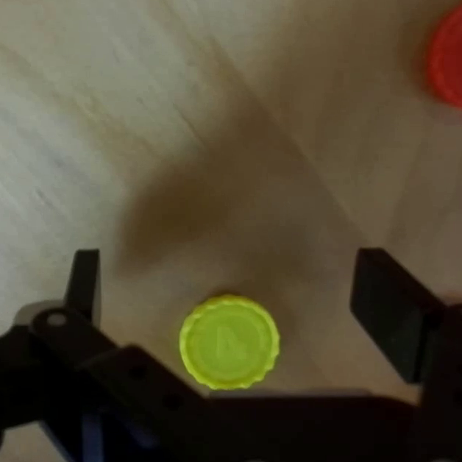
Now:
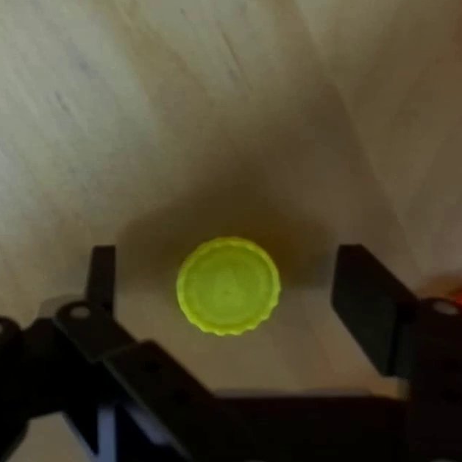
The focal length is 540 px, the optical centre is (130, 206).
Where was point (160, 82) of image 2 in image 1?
[130, 166]
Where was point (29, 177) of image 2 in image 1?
[25, 270]
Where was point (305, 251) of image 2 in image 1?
[296, 298]
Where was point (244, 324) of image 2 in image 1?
[251, 376]
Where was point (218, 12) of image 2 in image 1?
[173, 96]
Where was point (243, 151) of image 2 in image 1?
[220, 215]
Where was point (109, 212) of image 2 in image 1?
[105, 291]
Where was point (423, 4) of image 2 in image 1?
[359, 57]
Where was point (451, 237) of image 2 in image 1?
[433, 262]
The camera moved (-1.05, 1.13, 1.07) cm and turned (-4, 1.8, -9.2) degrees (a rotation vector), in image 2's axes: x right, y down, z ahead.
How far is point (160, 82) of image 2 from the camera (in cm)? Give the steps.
Same point in image 1: (130, 166)
Lens distortion: small
With the camera's turn undone = (130, 166) rotated by (4, -1.8, 9.2) degrees = (123, 127)
Disparity in y = 127 - 82 = 45 px
Pixels from centre = 127 - 206 = -79 px
Depth = (focal length * move down - pixels from centre * move ahead) / disparity = (540 * 1.13 - (-79) * 1.07) / 45 = (610.2 - (-84.53)) / 45 = 694.73 / 45 = 15.4 cm
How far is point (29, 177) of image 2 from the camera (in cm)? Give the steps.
Same point in image 1: (25, 270)
Lens distortion: small
With the camera's turn undone = (25, 270) rotated by (4, -1.8, 9.2) degrees = (2, 214)
Disparity in y = 214 - 177 = 37 px
Pixels from centre = 214 - 206 = 8 px
Depth = (focal length * move down - pixels from centre * move ahead) / disparity = (540 * 1.13 - 8 * 1.07) / 37 = (610.2 - 8.56) / 37 = 601.64 / 37 = 16.3 cm
